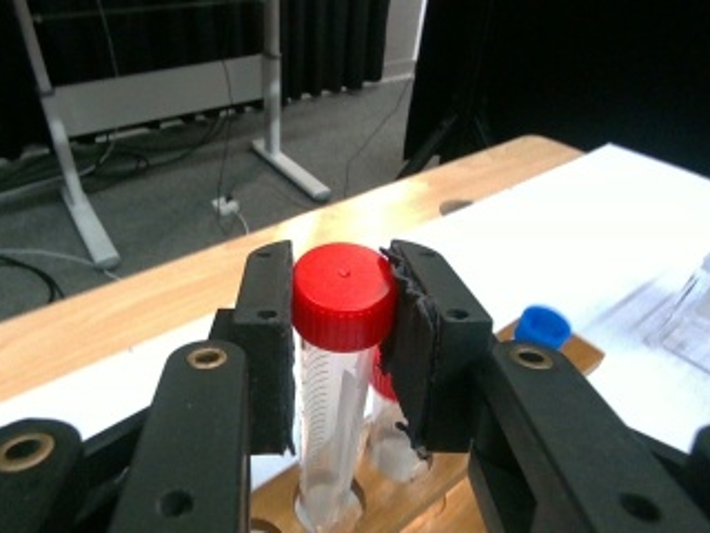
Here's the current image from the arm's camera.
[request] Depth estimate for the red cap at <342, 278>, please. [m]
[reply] I'd say 0.086 m.
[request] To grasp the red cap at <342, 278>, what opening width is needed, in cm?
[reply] About 1.7 cm, judging by the image.
